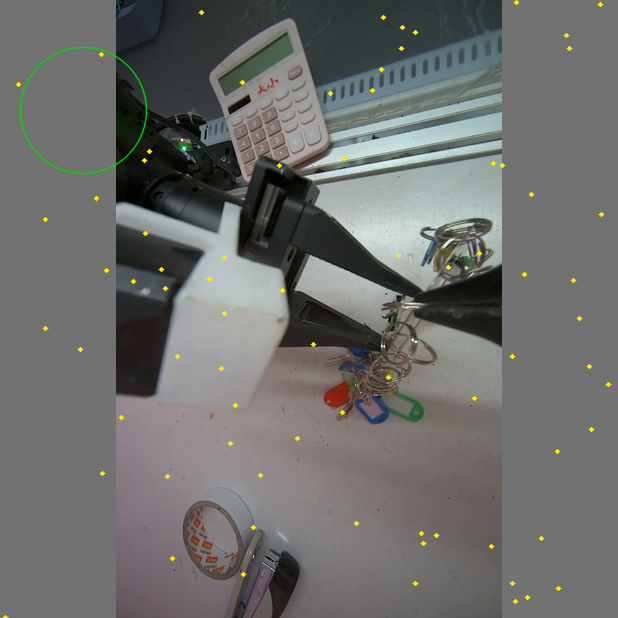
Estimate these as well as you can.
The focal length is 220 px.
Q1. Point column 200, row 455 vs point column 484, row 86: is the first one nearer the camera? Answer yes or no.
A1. no

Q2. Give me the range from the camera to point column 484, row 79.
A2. 226mm

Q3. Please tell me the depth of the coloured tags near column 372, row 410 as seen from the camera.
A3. 232mm

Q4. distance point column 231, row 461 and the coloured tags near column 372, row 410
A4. 205mm

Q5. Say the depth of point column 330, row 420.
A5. 260mm

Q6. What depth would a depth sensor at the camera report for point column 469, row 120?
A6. 230mm

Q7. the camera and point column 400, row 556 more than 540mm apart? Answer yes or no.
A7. no

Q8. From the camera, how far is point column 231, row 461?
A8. 301mm

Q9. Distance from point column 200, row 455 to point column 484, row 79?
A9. 565mm

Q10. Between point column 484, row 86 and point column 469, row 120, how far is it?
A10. 34mm

